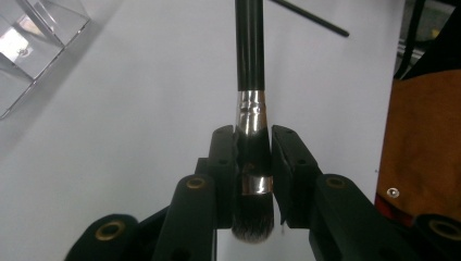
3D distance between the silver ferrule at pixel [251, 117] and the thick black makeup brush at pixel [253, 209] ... 3 centimeters
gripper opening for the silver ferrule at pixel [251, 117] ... 1 centimeter
